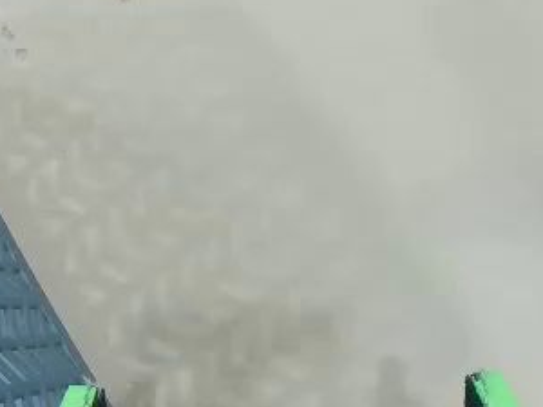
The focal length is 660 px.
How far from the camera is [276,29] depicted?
26.5cm

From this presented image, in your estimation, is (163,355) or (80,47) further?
(80,47)

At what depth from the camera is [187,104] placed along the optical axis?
26.5 cm

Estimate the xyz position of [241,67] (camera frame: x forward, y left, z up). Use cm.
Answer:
(26.4, 1.2, 5.6)

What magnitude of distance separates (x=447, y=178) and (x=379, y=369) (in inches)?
3.08

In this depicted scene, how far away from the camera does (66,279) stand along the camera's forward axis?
0.860 ft

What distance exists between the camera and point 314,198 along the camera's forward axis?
0.253 m

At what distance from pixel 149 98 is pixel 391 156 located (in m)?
0.103

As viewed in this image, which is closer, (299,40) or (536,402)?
(536,402)

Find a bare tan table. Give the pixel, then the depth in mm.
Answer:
[417, 71], 255 mm

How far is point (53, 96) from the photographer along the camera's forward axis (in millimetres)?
274

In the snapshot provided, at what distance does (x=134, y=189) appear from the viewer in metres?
0.263

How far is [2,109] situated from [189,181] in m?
0.096

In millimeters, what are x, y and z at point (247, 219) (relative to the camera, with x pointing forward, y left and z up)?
(255, 10, -6)

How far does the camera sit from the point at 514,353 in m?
0.235

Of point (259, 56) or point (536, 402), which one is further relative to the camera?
point (259, 56)

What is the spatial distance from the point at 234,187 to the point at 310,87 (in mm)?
50

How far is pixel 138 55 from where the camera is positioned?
0.271m
